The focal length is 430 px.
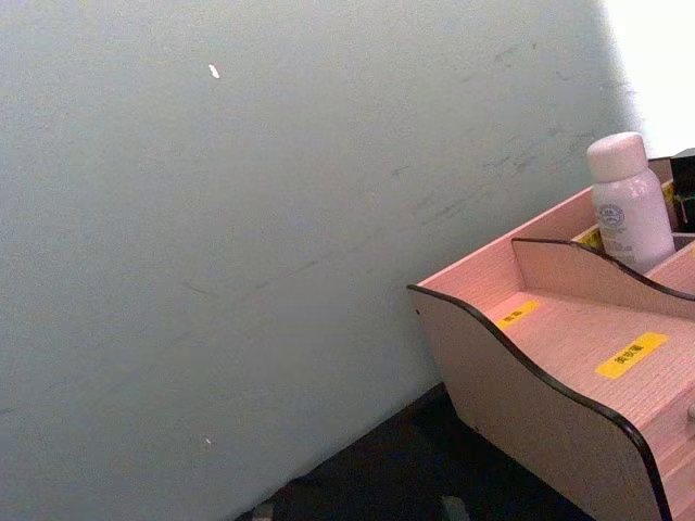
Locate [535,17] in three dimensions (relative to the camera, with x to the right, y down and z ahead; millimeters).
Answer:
(221, -279, 501)

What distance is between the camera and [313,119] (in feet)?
1.395

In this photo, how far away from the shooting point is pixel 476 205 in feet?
1.661

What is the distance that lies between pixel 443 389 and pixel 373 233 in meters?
0.208

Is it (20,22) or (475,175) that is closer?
(20,22)

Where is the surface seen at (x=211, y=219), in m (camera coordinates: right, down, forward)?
(-0.131, -0.032, 0.405)

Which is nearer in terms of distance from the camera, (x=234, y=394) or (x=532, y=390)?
(x=532, y=390)

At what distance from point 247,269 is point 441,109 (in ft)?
0.897

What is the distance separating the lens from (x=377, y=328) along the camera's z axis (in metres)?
0.484

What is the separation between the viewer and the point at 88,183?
367mm

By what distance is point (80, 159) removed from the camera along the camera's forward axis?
0.362 meters

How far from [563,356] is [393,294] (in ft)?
0.608

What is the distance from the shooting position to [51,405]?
1.254 ft

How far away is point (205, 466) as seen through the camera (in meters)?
0.439

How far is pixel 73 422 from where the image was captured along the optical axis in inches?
15.37

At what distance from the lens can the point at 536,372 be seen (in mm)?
299

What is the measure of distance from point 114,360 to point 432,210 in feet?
1.177

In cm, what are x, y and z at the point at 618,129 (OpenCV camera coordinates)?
(36.2, -16.7, 57.0)

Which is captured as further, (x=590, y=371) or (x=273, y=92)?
(x=273, y=92)

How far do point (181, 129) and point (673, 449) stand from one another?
0.455 m

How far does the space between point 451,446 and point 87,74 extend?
484 mm

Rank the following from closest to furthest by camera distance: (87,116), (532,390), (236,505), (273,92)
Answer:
(532,390) → (87,116) → (273,92) → (236,505)

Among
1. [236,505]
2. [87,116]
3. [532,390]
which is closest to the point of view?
[532,390]
